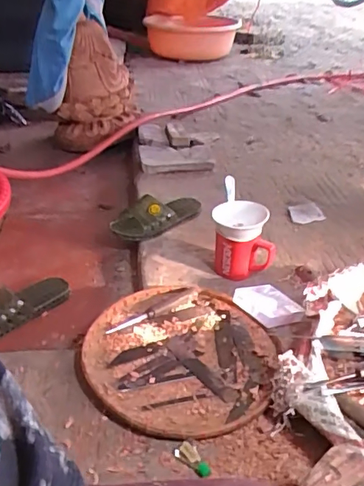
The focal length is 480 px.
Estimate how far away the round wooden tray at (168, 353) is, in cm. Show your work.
Edges: (80, 363), (277, 363)
Physical size parallel to the image plane ≈ 30.3 cm
Apparent size = 277 - 80 = 197 px
Depth = focal length * physical size / apparent size = 480 * 30.3 / 197 = 73.8 cm
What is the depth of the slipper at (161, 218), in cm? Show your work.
Edges: (119, 236), (195, 198)
Physical size parallel to the image plane ≈ 19.1 cm
Apparent size = sqrt((195 - 119)^2 + (236 - 198)^2) = 85 px
Depth = focal length * physical size / apparent size = 480 * 19.1 / 85 = 107.9 cm
